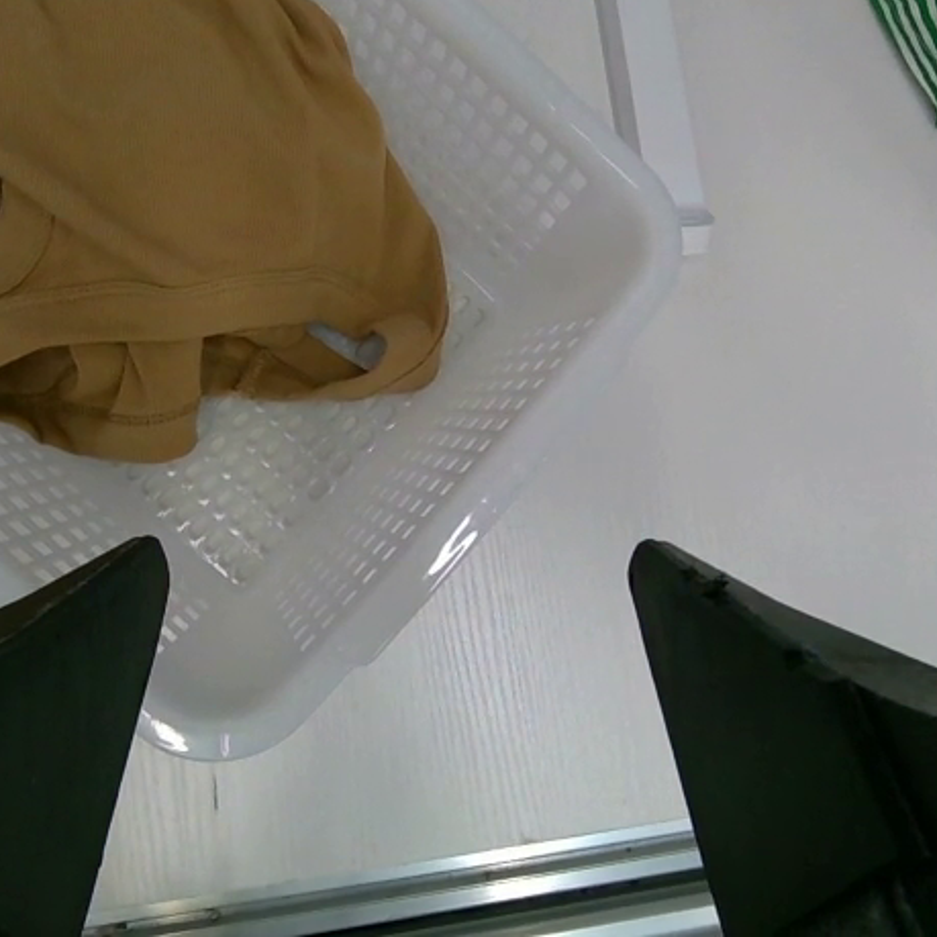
Along the line the hand is pointing, how far ahead of the fingertips does the white basket at <311, 523> lie? (in centimetres)
Answer: 12.6
Tell me if the white basket at <311, 523> is further right than the fingers. Answer yes or no.
Answer: No.
